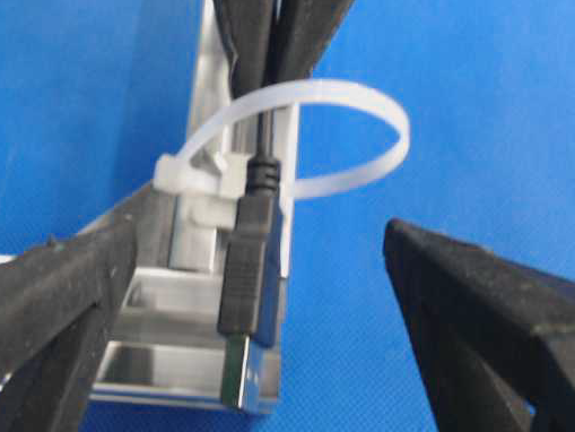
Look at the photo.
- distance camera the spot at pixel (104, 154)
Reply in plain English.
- That's 0.213 m.
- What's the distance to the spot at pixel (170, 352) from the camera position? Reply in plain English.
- About 0.168 m from the camera.
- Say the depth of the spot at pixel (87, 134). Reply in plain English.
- Maybe 0.215 m.
